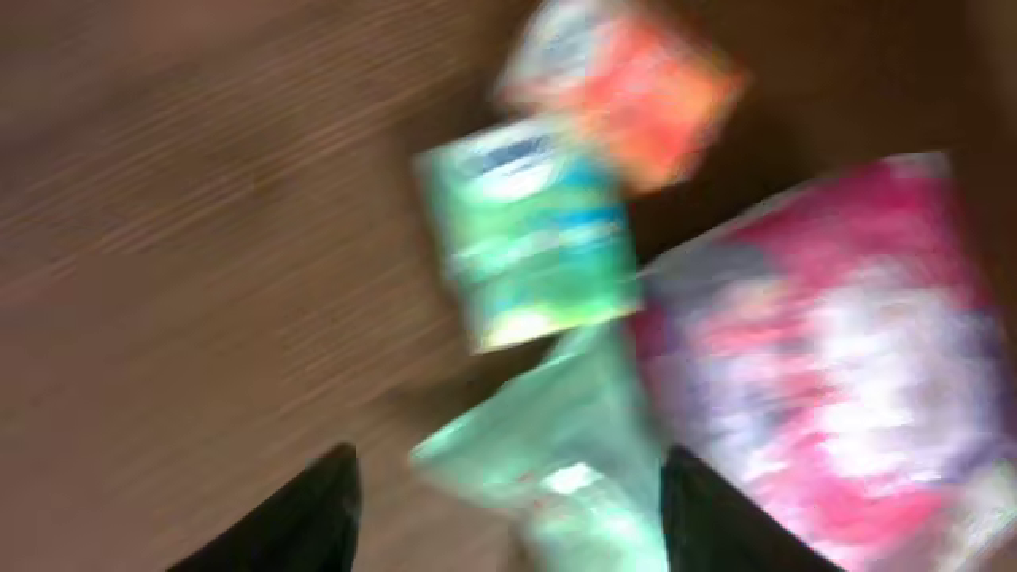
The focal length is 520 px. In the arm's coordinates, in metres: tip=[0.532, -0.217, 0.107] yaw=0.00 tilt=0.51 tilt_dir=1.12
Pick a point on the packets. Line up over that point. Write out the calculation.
Packets: pixel (827, 350)
Going straight down, the gripper lands at: (436, 380)
Gap right in the picture: about 0.127 m
Gap up in the picture: about 0.016 m
Picture right, in the arm's axes = (cos(yaw), sin(yaw)) = (cos(0.00), sin(0.00)) = (1.000, 0.000)
Picture up, in the arm's axes = (-sin(yaw), cos(yaw)) = (0.000, 1.000)
Move = gap right * picture right + gap up * picture up = 0.127 * (1.000, 0.000) + 0.016 * (0.000, 1.000) = (0.127, 0.016) m
Goal = tip + move = (0.532, -0.217) + (0.127, 0.016) = (0.659, -0.201) m
Length of the move = sqrt(0.127^2 + 0.016^2) = 0.128 m
Lined up already (within 0.02 m)? 0.128 >= 0.02, so no
